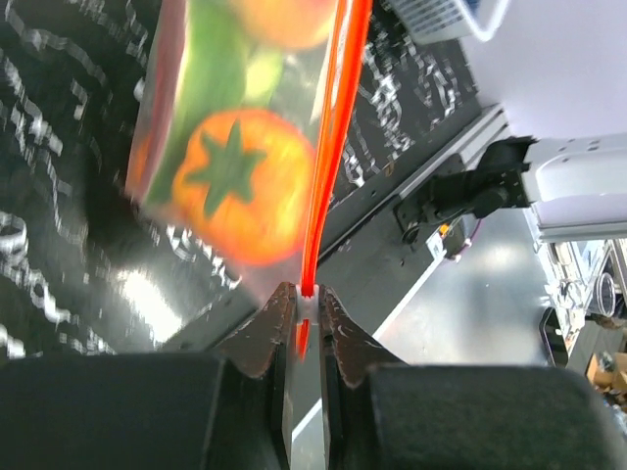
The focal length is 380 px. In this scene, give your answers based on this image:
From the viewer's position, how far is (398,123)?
550mm

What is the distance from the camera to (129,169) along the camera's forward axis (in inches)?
12.65

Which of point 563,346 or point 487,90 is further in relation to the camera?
point 563,346

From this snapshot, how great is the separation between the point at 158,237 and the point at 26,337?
0.388 ft

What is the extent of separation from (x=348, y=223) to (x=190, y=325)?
226mm

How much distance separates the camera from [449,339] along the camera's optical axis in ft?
1.914

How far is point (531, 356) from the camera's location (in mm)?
747

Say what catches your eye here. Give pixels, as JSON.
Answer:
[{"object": "green star-shaped stem", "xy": [228, 166]}, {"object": "thin orange-red band", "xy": [333, 148]}]

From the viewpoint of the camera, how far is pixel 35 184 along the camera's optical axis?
28.2 cm

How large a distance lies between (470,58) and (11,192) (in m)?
0.721

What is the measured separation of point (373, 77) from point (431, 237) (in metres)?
0.244

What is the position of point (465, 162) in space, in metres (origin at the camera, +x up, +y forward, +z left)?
(0.131, 0.652, -0.259)

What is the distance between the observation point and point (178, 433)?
3.3cm

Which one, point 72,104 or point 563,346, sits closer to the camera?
point 72,104

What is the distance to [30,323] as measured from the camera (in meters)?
0.275

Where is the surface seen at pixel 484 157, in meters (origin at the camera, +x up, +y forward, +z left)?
(0.107, 0.497, -0.222)

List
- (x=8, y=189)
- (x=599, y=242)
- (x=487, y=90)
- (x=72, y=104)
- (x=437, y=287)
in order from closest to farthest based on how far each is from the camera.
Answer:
(x=8, y=189) < (x=72, y=104) < (x=437, y=287) < (x=487, y=90) < (x=599, y=242)

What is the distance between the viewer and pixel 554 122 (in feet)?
2.338
